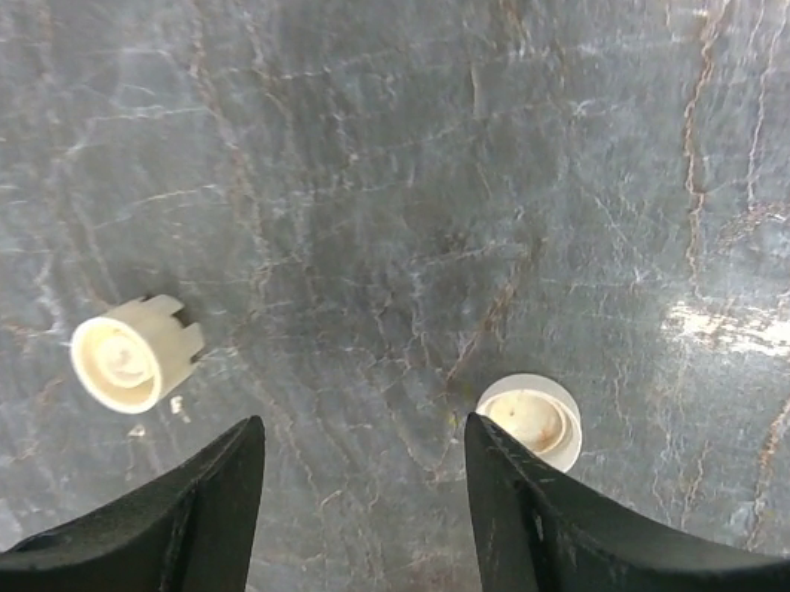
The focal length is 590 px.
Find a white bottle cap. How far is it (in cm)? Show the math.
Location: (133, 351)
Edge pixels: (88, 389), (174, 317)
Span in pixels = √((174 − 88)² + (389 − 317)²) = 112 px
Actual span ≈ 3.6 cm
Depth = focal length × actual span ÷ span in pixels = 590 × 3.6 ÷ 112 = 19.0 cm
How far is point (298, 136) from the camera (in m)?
0.157
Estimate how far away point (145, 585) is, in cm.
7.0
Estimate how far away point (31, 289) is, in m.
0.210
